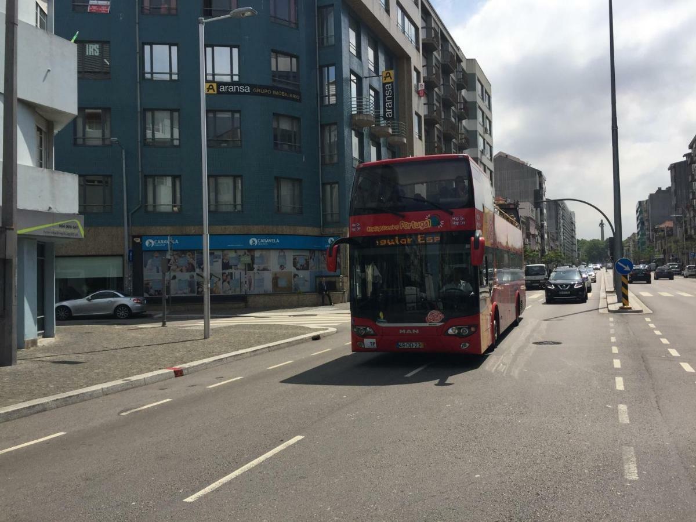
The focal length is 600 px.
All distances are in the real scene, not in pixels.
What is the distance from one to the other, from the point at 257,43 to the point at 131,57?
22.6 ft

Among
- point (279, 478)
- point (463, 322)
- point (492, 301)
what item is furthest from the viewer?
point (492, 301)

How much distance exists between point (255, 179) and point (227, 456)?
2892cm

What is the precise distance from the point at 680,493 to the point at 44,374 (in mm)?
10098

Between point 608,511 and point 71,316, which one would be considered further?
point 71,316

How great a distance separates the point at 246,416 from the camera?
24.3 ft

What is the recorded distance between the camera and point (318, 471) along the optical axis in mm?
5074

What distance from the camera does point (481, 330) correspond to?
1057 centimetres

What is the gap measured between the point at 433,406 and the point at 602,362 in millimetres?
4749

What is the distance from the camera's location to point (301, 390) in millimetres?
9023

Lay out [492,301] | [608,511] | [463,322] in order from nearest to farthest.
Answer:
[608,511] → [463,322] → [492,301]

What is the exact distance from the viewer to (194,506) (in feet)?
14.4

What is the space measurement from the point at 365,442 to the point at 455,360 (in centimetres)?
608

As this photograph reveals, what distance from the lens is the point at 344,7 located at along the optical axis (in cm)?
3750

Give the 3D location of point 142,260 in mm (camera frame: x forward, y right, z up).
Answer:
(32781, -11209, 48)

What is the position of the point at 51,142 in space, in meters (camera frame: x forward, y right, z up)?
(16.33, -8.06, 3.23)

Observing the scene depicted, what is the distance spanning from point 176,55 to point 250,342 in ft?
77.8

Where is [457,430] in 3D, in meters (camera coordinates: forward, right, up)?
(6.31, 1.16, -1.78)

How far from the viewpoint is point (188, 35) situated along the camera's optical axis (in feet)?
110

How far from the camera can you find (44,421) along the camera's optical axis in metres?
7.84

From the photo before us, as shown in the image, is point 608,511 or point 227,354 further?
point 227,354

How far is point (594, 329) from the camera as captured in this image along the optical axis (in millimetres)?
16828

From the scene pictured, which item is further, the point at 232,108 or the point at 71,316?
the point at 232,108
